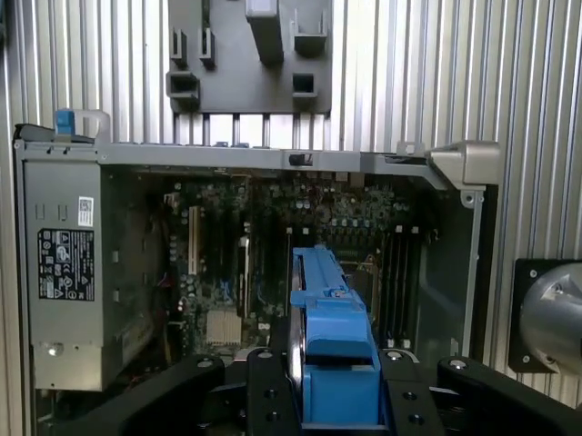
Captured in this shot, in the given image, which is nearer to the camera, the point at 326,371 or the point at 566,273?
the point at 326,371

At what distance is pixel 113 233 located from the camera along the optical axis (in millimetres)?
332

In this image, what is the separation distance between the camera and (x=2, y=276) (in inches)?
18.98

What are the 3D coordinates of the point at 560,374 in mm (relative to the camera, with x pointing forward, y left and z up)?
(498, -378, -218)

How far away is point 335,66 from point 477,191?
253 mm

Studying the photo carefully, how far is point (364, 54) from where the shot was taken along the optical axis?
1.488 feet

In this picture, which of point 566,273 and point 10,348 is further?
point 10,348

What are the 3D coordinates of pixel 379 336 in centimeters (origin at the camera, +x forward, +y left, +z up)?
(46.8, -11.5, -15.4)

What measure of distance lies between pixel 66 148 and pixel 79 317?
150 millimetres

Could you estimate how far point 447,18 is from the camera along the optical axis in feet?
1.475

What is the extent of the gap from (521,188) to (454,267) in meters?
0.198

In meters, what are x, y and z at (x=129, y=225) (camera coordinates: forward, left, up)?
(0.364, 0.168, -0.006)

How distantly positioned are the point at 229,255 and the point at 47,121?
11.73 inches

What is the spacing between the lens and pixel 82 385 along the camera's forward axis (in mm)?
327

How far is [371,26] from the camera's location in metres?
0.451

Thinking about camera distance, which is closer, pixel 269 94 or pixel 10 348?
pixel 269 94

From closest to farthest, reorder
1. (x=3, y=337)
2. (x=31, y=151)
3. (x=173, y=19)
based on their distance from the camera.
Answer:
1. (x=31, y=151)
2. (x=173, y=19)
3. (x=3, y=337)

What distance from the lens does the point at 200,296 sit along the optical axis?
46.7cm

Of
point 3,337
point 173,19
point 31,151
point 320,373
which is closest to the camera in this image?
point 320,373

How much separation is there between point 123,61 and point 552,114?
562mm

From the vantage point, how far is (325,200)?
1.478ft

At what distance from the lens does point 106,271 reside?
32.4 cm

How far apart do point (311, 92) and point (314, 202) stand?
0.435 ft
